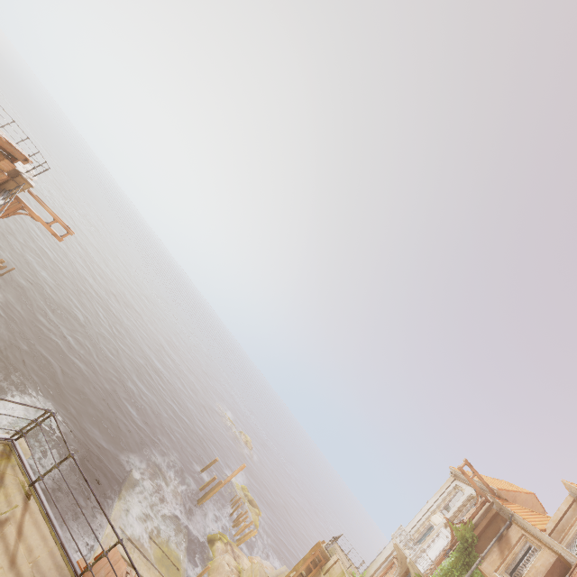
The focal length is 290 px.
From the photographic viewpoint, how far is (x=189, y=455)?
36000 mm

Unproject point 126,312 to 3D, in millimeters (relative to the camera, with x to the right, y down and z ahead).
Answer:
(-30098, 4443, 53656)

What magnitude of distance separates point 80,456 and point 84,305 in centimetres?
2420

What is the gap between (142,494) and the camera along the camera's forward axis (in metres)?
21.9

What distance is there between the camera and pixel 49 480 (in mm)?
16516

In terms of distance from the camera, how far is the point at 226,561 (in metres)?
23.2

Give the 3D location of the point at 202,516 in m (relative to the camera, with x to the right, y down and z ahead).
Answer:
(-8.67, 22.92, 29.05)

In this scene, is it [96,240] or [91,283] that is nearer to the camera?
[91,283]

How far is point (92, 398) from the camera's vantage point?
25.9 meters

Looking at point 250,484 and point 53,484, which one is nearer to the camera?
point 53,484

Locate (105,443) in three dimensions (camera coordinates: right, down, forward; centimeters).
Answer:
(-1481, 1254, 2341)

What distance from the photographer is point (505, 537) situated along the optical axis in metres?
19.7

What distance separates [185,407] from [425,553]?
37.2 meters

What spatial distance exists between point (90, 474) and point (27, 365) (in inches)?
365

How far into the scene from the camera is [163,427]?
34.8m

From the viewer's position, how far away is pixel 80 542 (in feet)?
51.0

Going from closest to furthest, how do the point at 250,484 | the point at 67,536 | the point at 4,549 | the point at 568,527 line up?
the point at 4,549 < the point at 67,536 < the point at 568,527 < the point at 250,484

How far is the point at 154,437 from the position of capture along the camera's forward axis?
31.2 m

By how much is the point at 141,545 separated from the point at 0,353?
625 inches

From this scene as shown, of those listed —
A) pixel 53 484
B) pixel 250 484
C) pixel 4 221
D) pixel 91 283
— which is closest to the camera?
pixel 53 484

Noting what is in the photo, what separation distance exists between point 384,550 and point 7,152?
39059mm

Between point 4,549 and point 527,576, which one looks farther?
point 527,576

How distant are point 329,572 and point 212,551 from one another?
1016 cm
